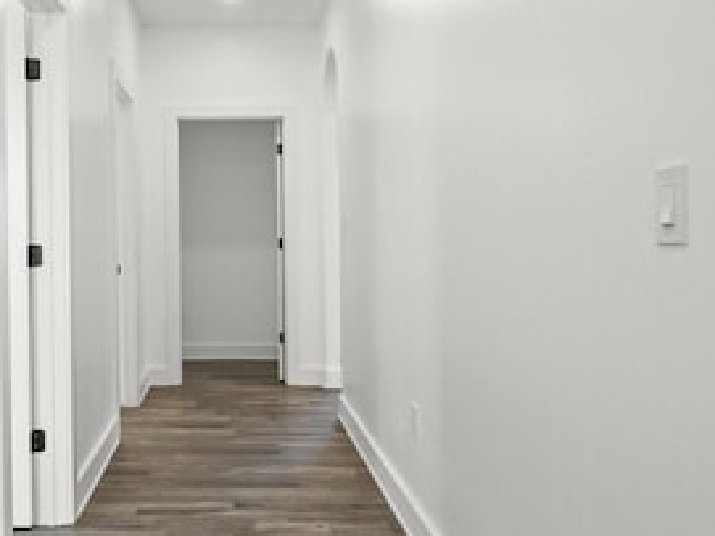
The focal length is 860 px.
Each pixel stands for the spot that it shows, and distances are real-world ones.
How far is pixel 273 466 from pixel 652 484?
2.98m

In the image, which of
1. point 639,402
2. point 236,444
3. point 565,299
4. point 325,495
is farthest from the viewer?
point 236,444

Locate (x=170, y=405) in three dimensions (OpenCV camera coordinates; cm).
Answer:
(-125, 91, 561)

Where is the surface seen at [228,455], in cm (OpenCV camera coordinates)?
(-67, 96, 438)

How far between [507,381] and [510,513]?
1.04ft

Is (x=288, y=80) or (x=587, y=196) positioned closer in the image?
(x=587, y=196)

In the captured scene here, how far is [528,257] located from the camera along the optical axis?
2001 millimetres

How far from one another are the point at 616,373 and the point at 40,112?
2.42 metres

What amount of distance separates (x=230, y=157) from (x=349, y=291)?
3318mm

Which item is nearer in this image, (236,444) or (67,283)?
(67,283)

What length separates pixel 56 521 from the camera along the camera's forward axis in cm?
323

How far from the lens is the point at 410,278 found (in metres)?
3.27

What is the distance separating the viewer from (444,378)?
280 centimetres

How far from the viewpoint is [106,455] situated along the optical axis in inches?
162

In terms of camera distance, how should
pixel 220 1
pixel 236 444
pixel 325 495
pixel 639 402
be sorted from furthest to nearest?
pixel 220 1
pixel 236 444
pixel 325 495
pixel 639 402

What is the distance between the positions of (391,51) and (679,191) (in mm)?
2354

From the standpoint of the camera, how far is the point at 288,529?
3.32 metres

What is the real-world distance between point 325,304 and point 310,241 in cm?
48

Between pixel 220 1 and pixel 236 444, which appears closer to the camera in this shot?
pixel 236 444

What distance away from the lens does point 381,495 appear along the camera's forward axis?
379 cm

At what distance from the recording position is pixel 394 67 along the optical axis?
3.47m

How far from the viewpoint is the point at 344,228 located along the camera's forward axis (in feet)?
16.8

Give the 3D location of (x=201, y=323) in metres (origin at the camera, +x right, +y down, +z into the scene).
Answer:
(-1.46, 0.51, 7.88)
